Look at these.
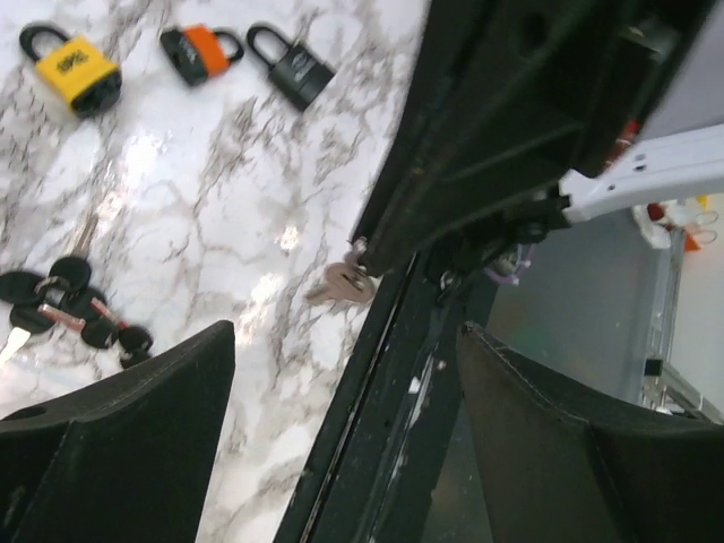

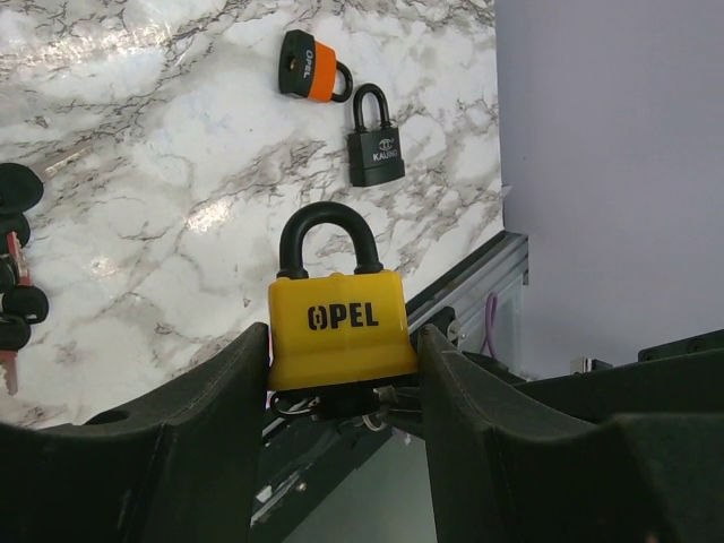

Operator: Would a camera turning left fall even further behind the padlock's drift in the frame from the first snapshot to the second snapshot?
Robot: yes
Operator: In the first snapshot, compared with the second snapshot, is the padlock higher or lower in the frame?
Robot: higher
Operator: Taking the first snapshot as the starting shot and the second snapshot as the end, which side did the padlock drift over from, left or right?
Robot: left
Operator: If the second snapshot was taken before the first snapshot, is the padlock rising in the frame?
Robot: yes
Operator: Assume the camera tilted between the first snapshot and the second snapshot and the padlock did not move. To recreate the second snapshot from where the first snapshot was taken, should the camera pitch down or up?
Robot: up
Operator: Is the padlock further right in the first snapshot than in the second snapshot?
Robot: no
